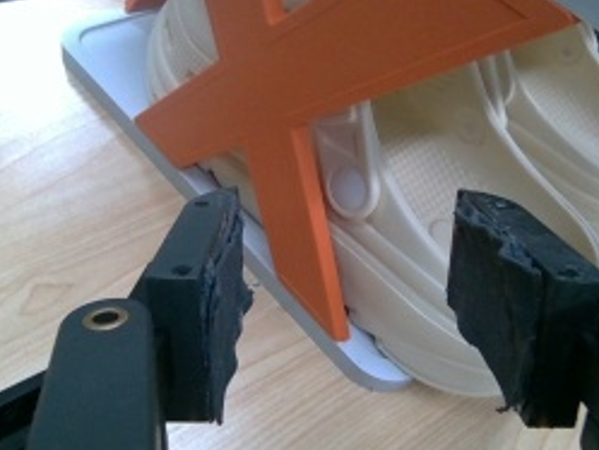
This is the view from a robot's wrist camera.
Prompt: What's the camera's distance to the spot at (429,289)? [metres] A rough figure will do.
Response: 0.18 metres

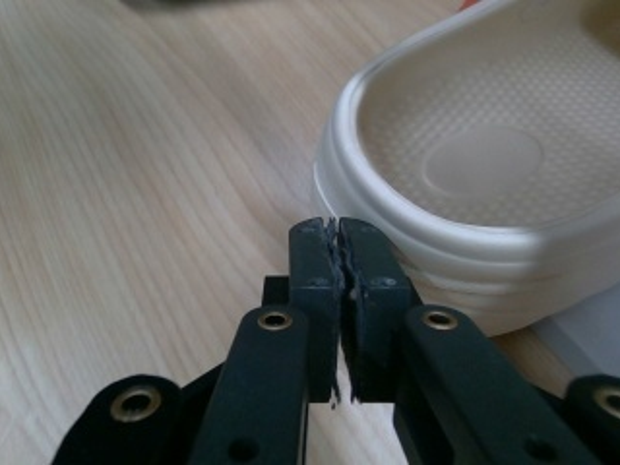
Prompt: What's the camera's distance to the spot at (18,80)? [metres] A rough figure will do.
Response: 0.21 metres

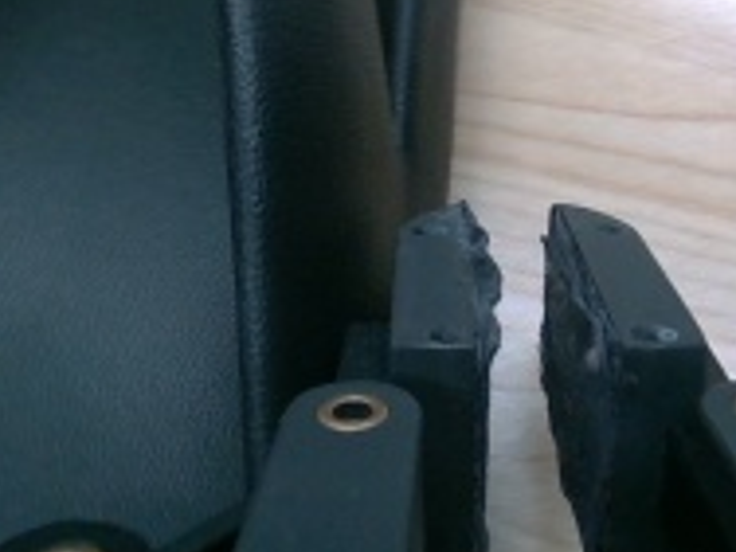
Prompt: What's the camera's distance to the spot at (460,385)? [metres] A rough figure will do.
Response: 0.08 metres

